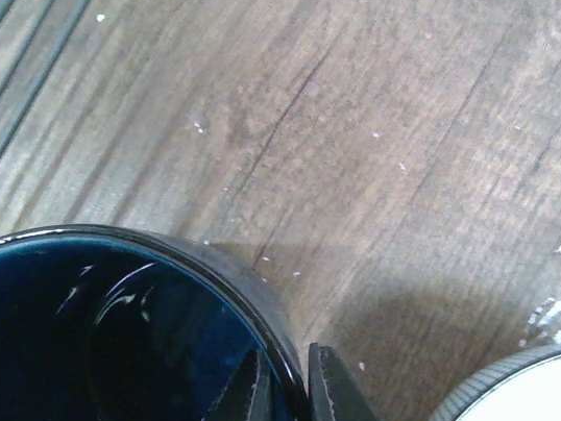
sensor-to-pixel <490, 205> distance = 16 cm
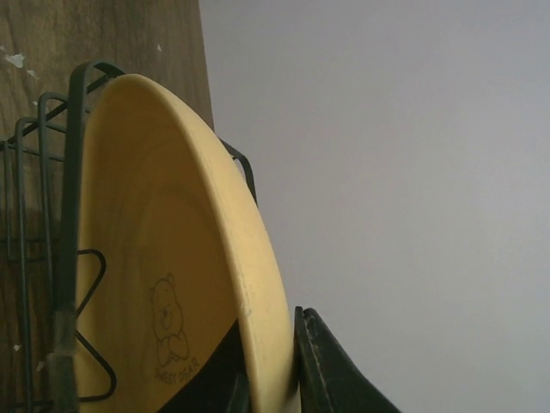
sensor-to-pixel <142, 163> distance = 16 cm
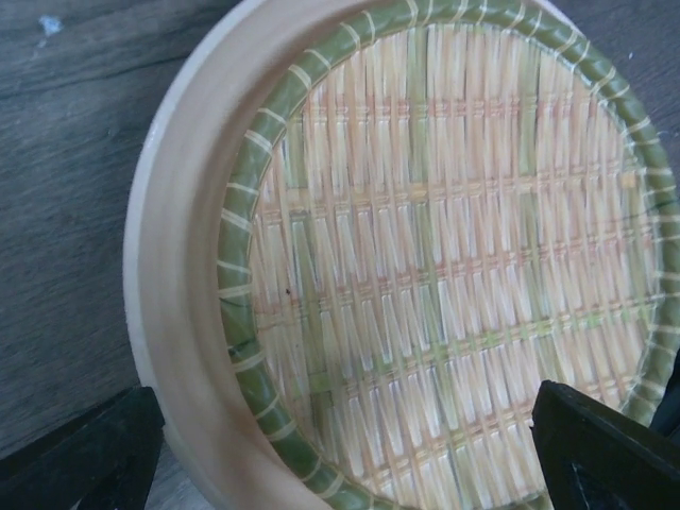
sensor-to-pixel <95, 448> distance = 7 cm
